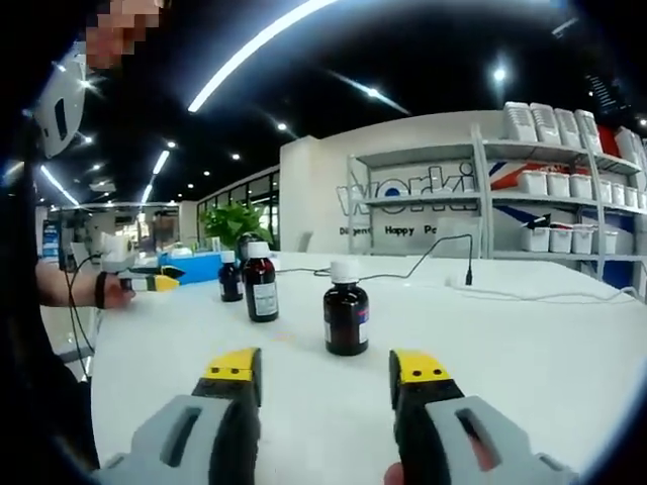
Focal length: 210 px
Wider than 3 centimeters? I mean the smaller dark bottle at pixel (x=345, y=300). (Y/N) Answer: Y
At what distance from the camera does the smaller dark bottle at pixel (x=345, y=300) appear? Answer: 20.0 centimeters
